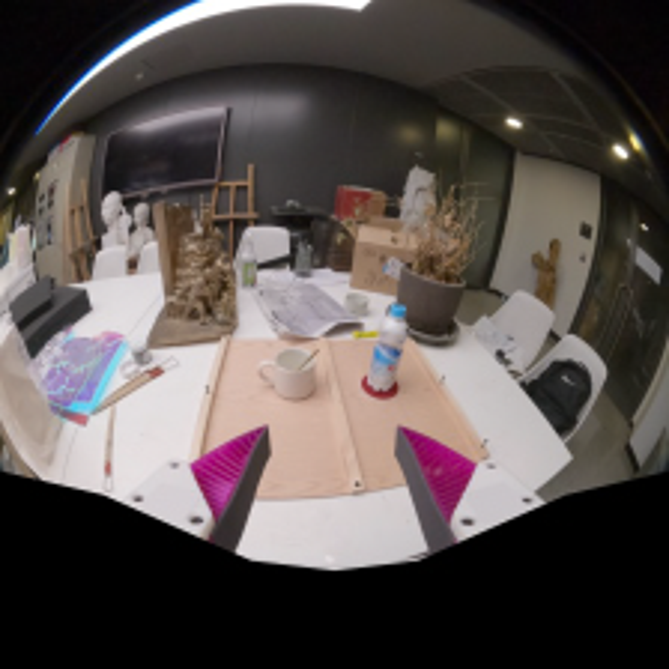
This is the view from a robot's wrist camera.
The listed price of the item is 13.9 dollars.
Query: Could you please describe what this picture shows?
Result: The picture shows a wide-angle view of a white table in a studio-like room, with various objects on it, including a mug, a bottle, a potted dried plant and a carved sculpture.
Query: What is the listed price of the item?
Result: The listed price of the item is 13.9 dollars.
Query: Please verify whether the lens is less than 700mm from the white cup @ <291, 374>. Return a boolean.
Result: true
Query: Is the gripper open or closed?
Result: It is open.
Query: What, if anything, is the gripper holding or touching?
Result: Nothing.
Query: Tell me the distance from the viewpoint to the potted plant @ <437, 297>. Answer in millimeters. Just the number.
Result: 735
